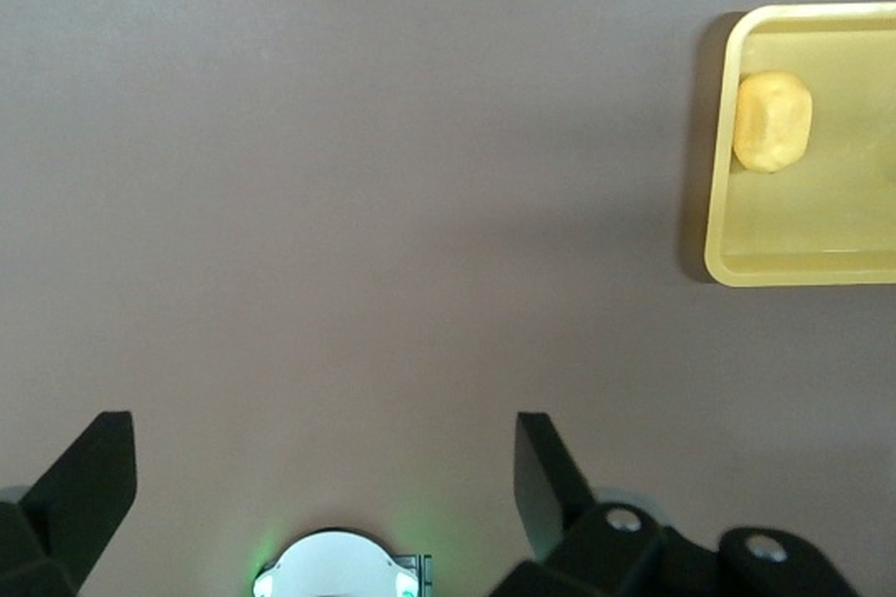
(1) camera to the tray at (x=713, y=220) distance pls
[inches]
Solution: In camera coordinates, the tray at (x=713, y=220) has a depth of 24 inches.
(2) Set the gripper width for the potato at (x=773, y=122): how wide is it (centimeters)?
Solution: The potato at (x=773, y=122) is approximately 7 centimeters in width.
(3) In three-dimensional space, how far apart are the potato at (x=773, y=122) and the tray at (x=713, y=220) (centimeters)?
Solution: The vector from the potato at (x=773, y=122) to the tray at (x=713, y=220) has a length of 10 centimeters.
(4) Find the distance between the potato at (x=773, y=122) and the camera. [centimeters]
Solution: The camera sees the potato at (x=773, y=122) at a depth of 58 centimeters.
